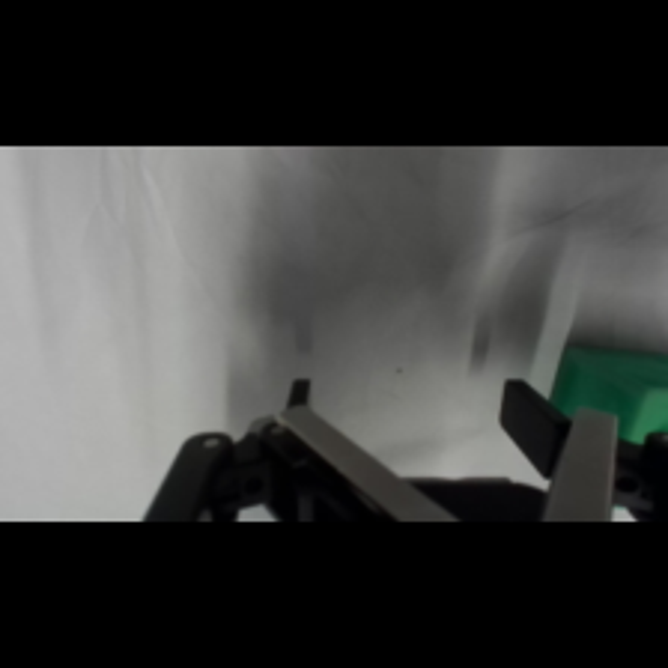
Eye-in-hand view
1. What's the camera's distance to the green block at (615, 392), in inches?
6.0 in
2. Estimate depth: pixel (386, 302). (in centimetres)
17.8 cm
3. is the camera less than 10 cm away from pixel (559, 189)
no
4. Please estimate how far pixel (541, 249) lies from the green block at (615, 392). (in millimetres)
71 mm
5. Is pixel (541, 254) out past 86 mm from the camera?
yes
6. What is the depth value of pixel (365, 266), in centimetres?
17.3 cm
